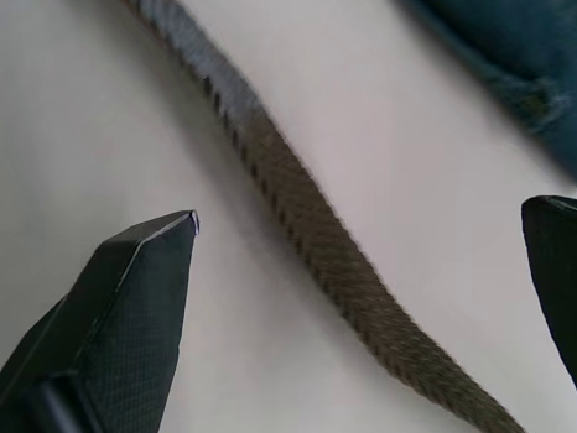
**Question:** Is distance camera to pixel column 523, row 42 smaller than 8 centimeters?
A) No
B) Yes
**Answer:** A) No

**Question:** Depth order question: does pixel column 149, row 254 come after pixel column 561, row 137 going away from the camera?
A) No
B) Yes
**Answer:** A) No

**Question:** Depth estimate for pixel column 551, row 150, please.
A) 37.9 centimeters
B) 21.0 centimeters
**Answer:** B) 21.0 centimeters

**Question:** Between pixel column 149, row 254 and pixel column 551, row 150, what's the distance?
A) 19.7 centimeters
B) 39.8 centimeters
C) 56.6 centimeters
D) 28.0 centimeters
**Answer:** A) 19.7 centimeters

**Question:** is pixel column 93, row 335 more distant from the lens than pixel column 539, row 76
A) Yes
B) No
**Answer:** B) No

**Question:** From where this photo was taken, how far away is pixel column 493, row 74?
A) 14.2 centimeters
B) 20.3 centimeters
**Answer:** B) 20.3 centimeters

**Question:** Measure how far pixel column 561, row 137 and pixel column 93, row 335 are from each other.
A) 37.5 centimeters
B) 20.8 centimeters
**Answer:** B) 20.8 centimeters

